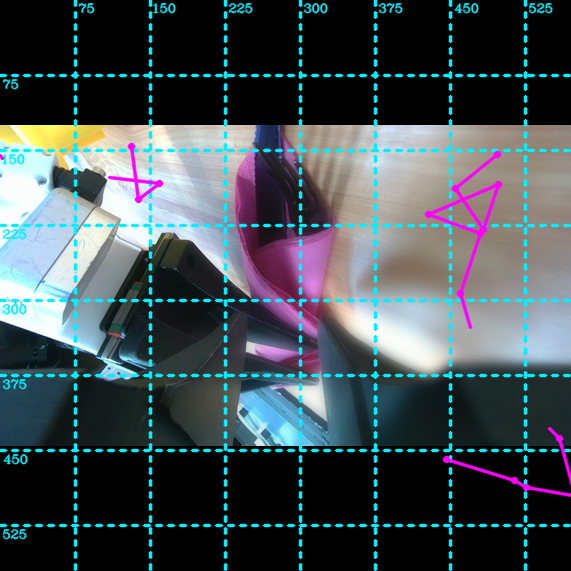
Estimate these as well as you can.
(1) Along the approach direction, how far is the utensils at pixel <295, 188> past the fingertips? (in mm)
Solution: about 22 millimetres
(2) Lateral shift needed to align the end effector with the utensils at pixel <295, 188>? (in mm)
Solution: right by 6 millimetres
